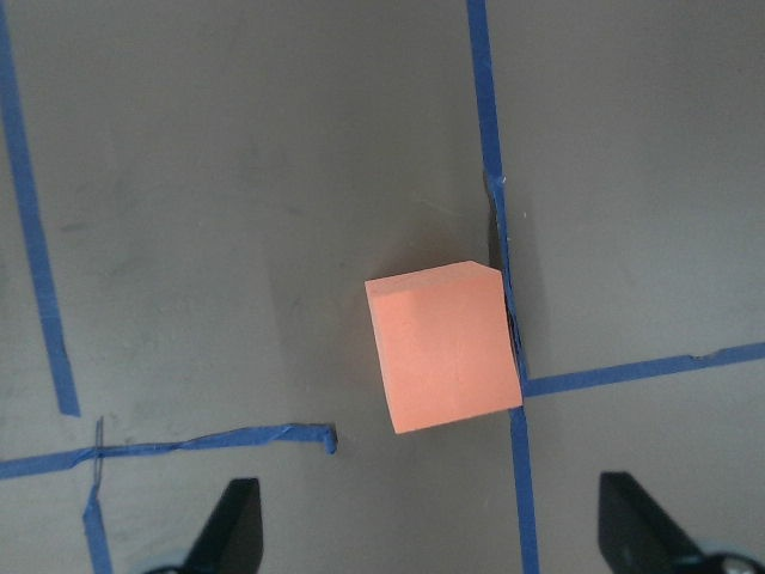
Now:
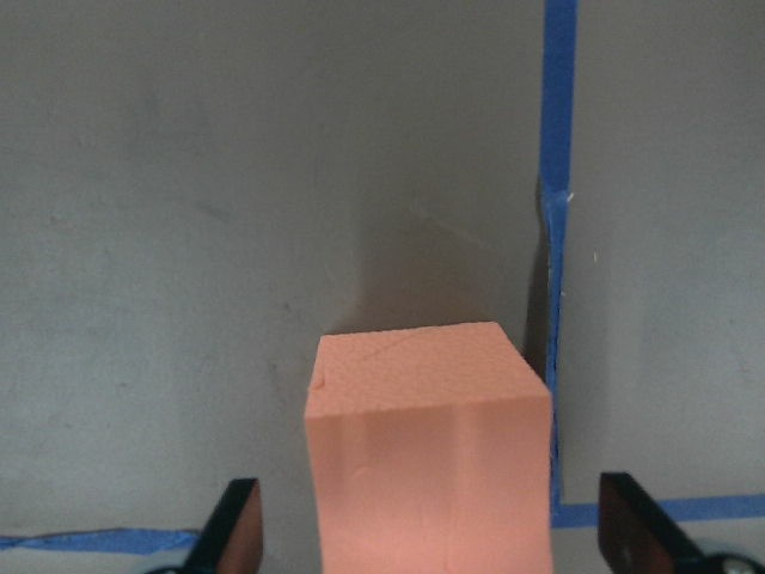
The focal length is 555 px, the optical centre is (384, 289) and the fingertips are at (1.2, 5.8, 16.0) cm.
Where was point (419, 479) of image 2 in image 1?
[437, 327]
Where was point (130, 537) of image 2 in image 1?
[252, 433]
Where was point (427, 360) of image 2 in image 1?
[433, 275]
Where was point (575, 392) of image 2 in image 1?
[525, 303]
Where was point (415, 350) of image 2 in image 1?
[425, 275]
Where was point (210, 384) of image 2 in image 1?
[298, 320]
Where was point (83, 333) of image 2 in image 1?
[217, 296]
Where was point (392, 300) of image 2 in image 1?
[406, 254]
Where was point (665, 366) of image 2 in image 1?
[578, 279]
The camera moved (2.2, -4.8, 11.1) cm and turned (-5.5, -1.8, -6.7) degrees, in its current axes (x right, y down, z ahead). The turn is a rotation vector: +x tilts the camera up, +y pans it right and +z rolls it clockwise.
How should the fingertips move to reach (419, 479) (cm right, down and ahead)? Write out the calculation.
Same point in image 1: (437, 327)
Lens distortion: small
Without the rotation = (437, 327) rotated by (5.5, 1.8, 6.7) degrees = (453, 281)
Parallax in y = 281 - 479 = -198 px
Pixels from centre = 281 - 289 = -8 px
Depth = (focal length · move down - pixels from centre · move ahead) / parallax = (555 · (-4.8) - (-8) · 11.1) / (-198) = (-2664 - (-88.8)) / (-198) = -2575.2 / (-198) = 13.0 cm
Right of the camera = (x - centre x) · depth / focal length = (419 - 384) · 13.0 / 555 = 0.8 cm
Down from the camera = (y - centre y) · depth / focal length = (479 - 289) · 13.0 / 555 = 4.5 cm
Offset = (right, down, depth) - fingertips = (0.8, 4.5, 13.0) - (1.2, 5.8, 16.0) = (-0.4, -1.3, -3.0) cm
If I closed now, would that point be between the fingertips? maybe
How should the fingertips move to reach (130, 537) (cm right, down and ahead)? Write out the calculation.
Same point in image 1: (252, 433)
Lens distortion: small
Without the rotation = (252, 433) rotated by (5.5, 1.8, 6.7) degrees = (260, 362)
Parallax in y = 362 - 537 = -175 px
Pixels from centre = 362 - 289 = 73 px
Depth = (focal length · move down - pixels from centre · move ahead) / parallax = (555 · (-4.8) - 73 · 11.1) / (-175) = (-2664 - 810.3) / (-175) = -3474.3 / (-175) = 19.9 cm
Right of the camera = (x - centre x) · depth / focal length = (130 - 384) · 19.9 / 555 = -9.1 cm
Down from the camera = (y - centre y) · depth / focal length = (537 - 289) · 19.9 / 555 = 8.9 cm
Offset = (right, down, depth) - fingertips = (-9.1, 8.9, 19.9) - (1.2, 5.8, 16.0) = (-10.3, 3.1, 3.9) cm
If I closed now, would that point be between the fingertips? no
